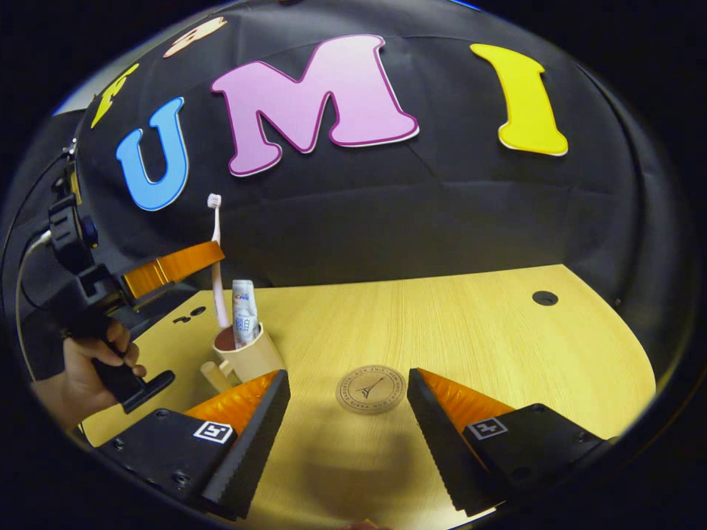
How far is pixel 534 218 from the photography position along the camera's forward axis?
1.274 ft

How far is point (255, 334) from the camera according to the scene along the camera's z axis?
28.4cm

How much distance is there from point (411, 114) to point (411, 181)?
0.147 metres

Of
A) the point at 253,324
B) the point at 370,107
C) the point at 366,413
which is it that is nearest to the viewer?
the point at 366,413

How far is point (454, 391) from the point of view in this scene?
0.348 feet

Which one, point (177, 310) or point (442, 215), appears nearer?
point (442, 215)

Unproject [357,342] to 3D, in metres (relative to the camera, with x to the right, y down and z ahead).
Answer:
(0.007, 0.144, 0.369)

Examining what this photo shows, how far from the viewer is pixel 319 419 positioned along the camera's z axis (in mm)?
226

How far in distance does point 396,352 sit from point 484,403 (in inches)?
9.91

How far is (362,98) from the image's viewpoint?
1.038 feet

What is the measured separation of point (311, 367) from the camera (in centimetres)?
32.4

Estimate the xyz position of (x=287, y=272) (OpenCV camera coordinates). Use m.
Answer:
(-0.169, 0.022, 0.589)

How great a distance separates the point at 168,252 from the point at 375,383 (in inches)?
28.48

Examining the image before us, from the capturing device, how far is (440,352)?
1.006ft

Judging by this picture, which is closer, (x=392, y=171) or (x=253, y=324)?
(x=253, y=324)

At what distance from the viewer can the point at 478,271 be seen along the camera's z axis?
0.498 meters

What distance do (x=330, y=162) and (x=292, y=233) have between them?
0.651ft

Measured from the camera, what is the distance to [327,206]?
45.5 cm

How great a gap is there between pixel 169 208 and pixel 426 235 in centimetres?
65.6

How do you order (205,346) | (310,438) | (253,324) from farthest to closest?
1. (205,346)
2. (253,324)
3. (310,438)

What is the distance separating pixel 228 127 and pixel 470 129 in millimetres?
467

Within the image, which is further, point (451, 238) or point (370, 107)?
point (451, 238)

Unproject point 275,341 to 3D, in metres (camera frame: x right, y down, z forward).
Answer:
(-0.147, 0.163, 0.408)
